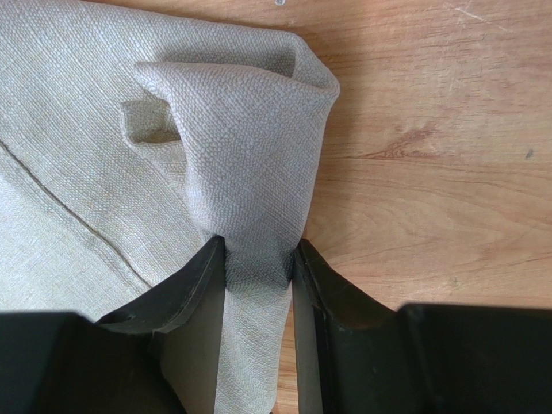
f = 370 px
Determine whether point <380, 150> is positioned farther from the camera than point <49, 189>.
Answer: No
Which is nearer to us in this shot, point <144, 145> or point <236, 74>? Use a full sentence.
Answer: Between point <144, 145> and point <236, 74>, the one more in the foreground is point <236, 74>.
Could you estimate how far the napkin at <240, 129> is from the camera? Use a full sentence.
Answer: The depth at the napkin at <240, 129> is 11.1 cm.
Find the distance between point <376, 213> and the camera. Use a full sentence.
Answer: Point <376, 213> is at a depth of 13.9 cm.
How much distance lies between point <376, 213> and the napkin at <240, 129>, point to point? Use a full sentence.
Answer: As the crow flies, point <376, 213> to the napkin at <240, 129> is 6.1 cm.
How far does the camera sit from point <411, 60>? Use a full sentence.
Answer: The z-distance from the camera to point <411, 60> is 11.1 cm.
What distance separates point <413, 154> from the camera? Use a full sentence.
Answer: From where the picture was taken, point <413, 154> is about 12.5 cm away.
